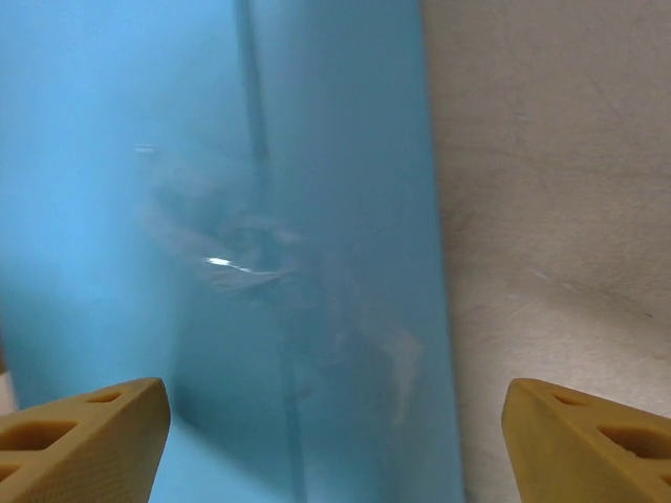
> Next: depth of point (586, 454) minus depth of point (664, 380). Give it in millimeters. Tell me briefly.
Around -41 mm, I think.
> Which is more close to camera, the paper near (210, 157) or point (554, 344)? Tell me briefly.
I'd say the paper near (210, 157).
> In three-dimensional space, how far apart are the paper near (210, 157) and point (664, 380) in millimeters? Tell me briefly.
125 mm or so.
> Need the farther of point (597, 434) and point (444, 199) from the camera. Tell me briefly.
I'd go with point (444, 199).
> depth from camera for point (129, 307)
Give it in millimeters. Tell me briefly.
Depth: 104 mm.
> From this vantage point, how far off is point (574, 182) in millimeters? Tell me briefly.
The camera is 109 mm from point (574, 182).
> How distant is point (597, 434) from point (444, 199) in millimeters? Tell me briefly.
Around 77 mm.
